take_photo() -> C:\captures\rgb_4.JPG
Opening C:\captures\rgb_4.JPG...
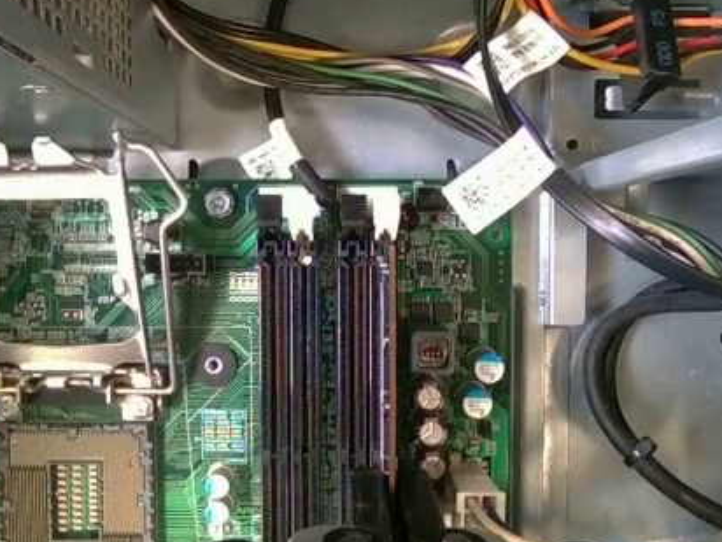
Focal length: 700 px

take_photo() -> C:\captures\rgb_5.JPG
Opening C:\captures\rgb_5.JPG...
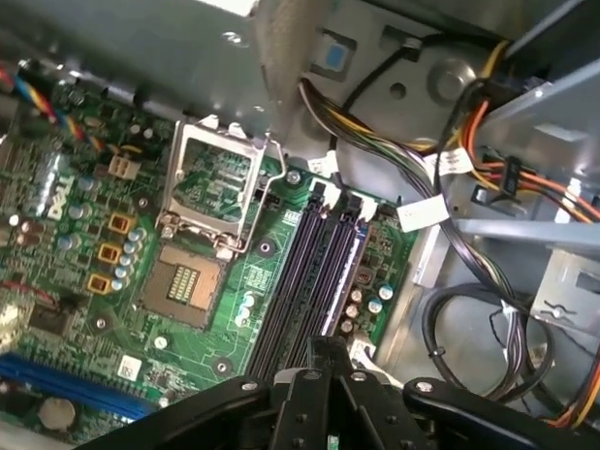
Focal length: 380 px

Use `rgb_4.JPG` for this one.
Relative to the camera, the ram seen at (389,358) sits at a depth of 17.0 centimeters.
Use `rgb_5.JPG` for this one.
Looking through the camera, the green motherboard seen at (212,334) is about 22.4 centimeters away.
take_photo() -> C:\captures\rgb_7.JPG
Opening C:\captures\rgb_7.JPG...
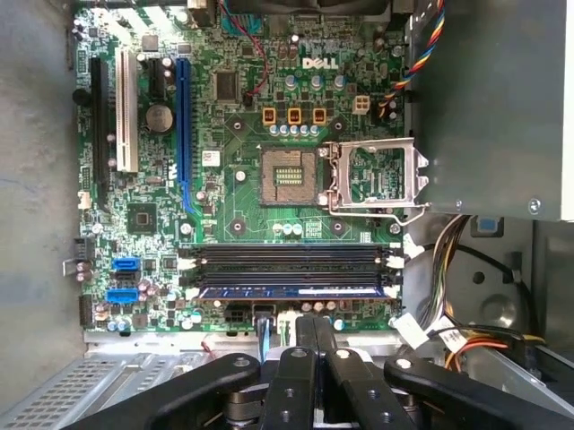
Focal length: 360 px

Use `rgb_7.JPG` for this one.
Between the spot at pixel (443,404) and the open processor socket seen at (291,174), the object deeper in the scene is the open processor socket seen at (291,174).
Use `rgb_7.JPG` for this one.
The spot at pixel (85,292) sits 26.9 centimeters from the camera.
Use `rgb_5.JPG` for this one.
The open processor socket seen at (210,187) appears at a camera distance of 22.1 centimeters.
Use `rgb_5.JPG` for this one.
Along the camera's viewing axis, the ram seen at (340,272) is 21.7 centimeters out.
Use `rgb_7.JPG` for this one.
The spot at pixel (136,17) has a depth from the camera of 26.1 centimeters.
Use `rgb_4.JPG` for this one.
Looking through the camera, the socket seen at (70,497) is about 18.6 centimeters away.
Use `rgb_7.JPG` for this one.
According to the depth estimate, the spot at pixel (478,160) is 18.0 centimeters from the camera.
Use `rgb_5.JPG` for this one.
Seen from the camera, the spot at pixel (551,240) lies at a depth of 12.8 centimeters.
